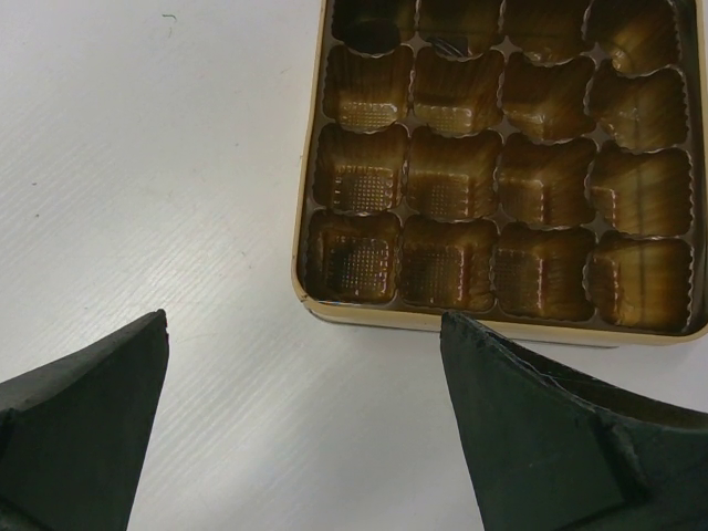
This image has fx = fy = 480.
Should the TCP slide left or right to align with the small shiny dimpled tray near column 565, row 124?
right
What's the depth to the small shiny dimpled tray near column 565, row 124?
251mm
